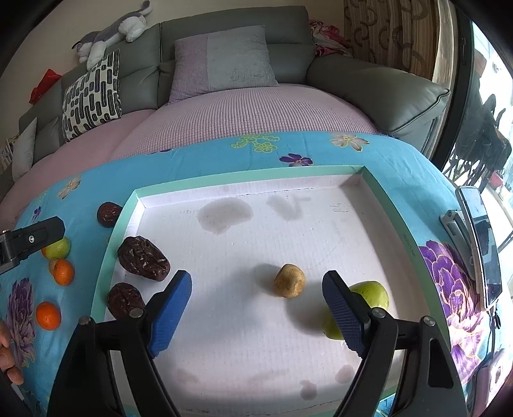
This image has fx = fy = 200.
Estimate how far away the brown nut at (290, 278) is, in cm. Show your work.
Real size ≈ 2.5 cm
Edge pixels: (282, 296), (297, 266)
Size in pixels = sqrt((297 - 282)^2 + (296 - 266)^2) = 34 px
Distance = focal length * real size / size in pixels = 200 * 2.5 / 34 = 14.7 cm
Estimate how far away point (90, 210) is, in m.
0.242
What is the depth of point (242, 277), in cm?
16.4
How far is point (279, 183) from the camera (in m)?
0.225
